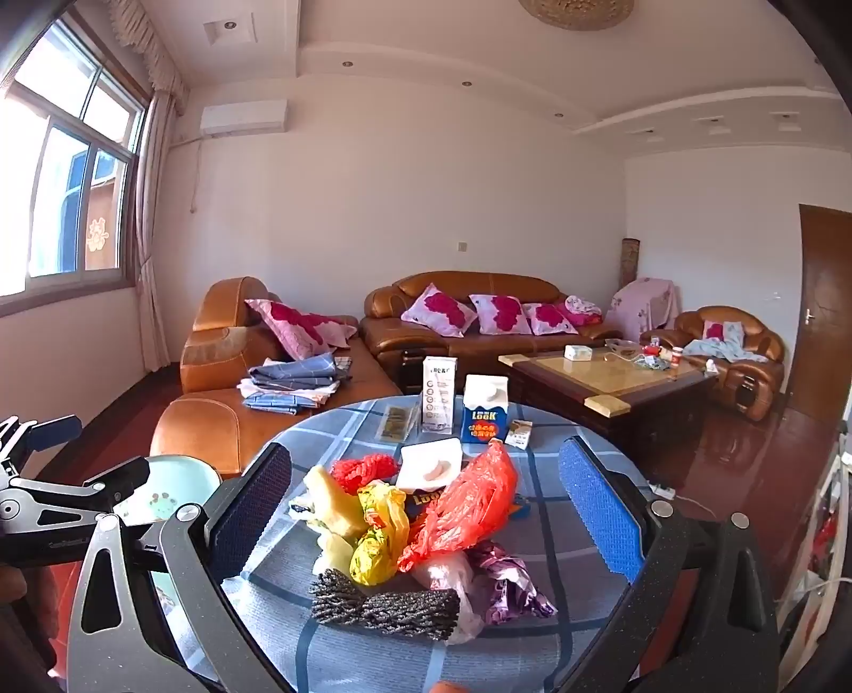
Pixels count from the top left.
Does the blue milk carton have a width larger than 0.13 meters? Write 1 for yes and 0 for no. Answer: 0
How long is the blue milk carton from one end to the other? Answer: 0.112 meters.
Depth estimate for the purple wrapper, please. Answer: 0.203 meters.
